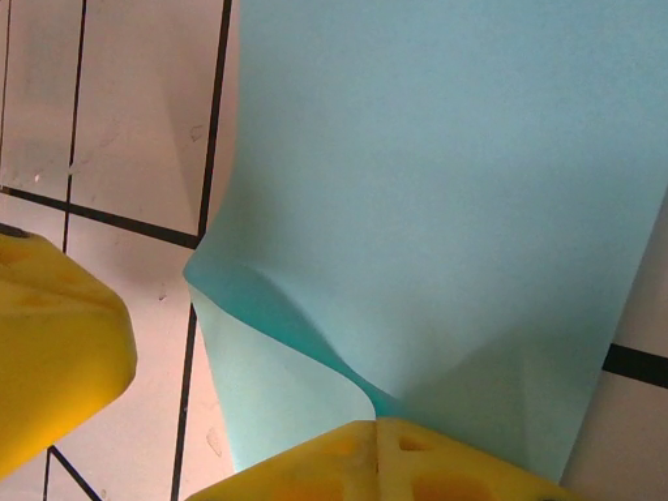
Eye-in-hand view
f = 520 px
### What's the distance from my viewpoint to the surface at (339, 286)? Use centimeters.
10.6 cm.

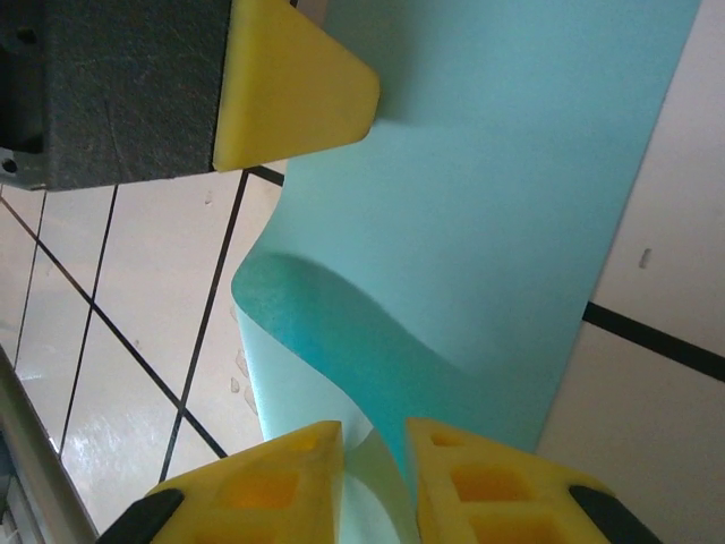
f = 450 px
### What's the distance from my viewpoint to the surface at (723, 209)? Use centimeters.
7.7 cm.

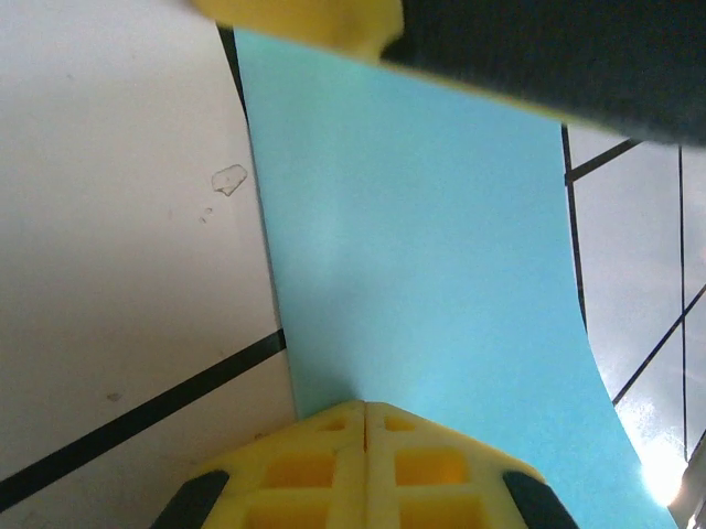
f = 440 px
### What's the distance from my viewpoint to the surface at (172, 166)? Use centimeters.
6.6 cm.

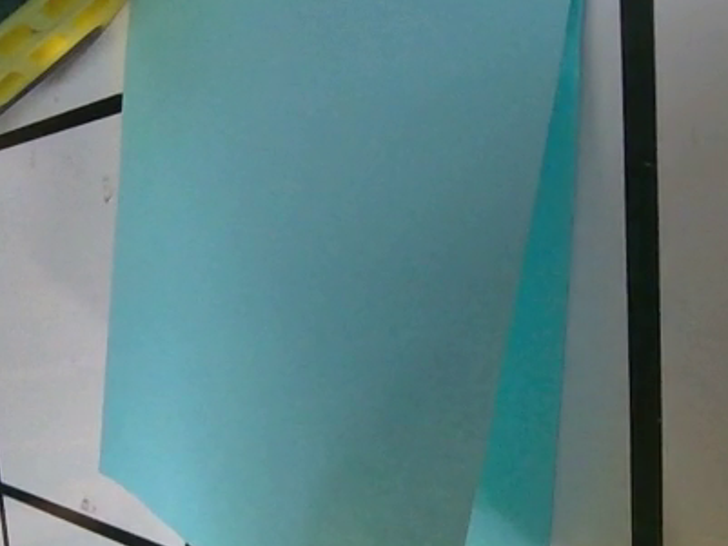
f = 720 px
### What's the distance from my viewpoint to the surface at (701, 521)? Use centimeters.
8.2 cm.

